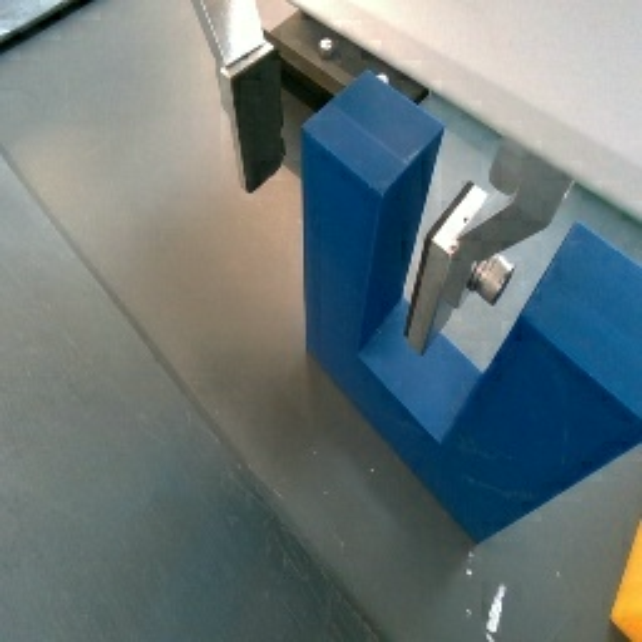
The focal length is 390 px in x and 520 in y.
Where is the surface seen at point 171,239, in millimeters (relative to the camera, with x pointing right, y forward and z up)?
(-83, 227, 36)

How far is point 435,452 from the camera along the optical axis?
0.15 metres

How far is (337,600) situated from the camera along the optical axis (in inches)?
5.77

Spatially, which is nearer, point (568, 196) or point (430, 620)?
point (430, 620)

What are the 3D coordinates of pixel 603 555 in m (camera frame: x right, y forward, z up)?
(0.119, 0.159, -0.072)

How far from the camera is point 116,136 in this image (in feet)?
0.87

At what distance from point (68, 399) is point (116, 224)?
11.5 cm

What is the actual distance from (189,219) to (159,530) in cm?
14.7

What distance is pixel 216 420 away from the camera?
18.3 centimetres

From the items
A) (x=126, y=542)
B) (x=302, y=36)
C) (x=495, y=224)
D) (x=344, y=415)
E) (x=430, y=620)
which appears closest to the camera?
(x=495, y=224)

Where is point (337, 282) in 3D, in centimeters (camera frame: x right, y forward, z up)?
(0.8, 14.0, 1.0)

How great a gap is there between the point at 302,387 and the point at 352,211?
90 mm

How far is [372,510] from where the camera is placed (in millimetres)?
167

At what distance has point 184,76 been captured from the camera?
0.954 ft

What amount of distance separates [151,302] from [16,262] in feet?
0.20

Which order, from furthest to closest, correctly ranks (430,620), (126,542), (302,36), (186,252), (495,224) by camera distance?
(302,36), (186,252), (430,620), (126,542), (495,224)

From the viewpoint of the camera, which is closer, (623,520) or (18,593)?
(18,593)

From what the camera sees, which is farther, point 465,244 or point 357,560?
point 357,560

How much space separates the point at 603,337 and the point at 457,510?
0.09 m

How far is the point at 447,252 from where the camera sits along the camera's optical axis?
101 mm

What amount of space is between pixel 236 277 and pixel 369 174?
4.94 inches

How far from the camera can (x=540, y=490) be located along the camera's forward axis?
113 millimetres

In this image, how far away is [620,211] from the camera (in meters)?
0.23
